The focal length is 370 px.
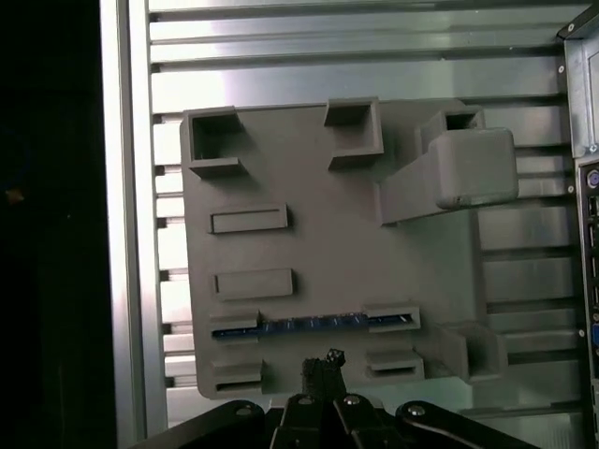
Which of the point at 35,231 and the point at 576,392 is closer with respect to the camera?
the point at 576,392

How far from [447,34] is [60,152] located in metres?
1.130

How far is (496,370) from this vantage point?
23.8cm

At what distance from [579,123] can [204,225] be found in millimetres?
291

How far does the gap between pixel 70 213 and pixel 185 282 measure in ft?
3.221

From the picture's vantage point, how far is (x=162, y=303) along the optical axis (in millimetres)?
277

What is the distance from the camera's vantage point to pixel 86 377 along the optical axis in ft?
3.448

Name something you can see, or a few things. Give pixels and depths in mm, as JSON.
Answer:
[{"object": "tray", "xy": [328, 244], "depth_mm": 273}, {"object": "case", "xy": [586, 186], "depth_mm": 267}]

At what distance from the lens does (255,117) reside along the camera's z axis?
276 millimetres

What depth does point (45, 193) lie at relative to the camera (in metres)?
1.069

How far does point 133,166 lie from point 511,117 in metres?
0.295

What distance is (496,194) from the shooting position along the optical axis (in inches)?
5.40

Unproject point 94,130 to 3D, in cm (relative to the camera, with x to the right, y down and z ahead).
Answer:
(-59.5, -28.9, 107.2)

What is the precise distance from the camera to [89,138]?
3.516 feet

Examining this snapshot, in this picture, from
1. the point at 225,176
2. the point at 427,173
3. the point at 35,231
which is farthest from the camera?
the point at 35,231

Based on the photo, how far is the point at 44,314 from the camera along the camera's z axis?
1.055 m

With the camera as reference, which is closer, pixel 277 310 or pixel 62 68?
pixel 277 310

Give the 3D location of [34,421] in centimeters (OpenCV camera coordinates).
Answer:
(-75.0, 54.6, 104.3)
